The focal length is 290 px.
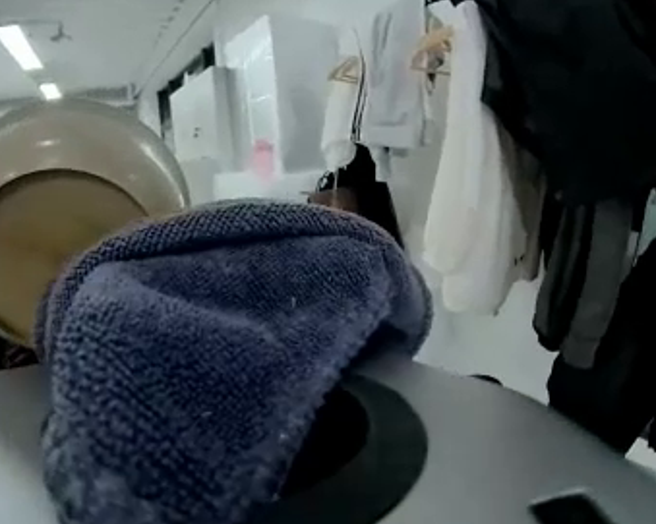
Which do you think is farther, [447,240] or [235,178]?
[235,178]

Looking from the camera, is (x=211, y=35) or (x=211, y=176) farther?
(x=211, y=35)

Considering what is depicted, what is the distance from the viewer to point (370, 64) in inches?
29.23

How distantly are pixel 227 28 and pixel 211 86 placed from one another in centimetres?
101.2

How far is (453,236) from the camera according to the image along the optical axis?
62.2cm

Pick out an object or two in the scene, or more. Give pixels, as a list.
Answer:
- cloth [198, 362]

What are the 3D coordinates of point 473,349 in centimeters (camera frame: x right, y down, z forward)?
(55.0, 33.7, 113.5)

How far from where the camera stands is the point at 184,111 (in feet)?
4.905

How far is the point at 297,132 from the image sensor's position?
3.624ft

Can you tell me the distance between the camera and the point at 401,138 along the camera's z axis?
73.6 centimetres

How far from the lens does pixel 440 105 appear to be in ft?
2.542

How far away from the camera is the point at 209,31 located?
2.130 m

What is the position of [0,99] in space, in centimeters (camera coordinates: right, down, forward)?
(-480.6, -219.9, 211.7)

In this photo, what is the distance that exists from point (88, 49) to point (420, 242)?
404.8 centimetres

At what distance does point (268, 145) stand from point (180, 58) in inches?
121.71

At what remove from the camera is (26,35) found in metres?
0.991

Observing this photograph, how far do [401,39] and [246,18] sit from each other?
148.1 centimetres

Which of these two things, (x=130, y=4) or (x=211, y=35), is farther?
(x=211, y=35)
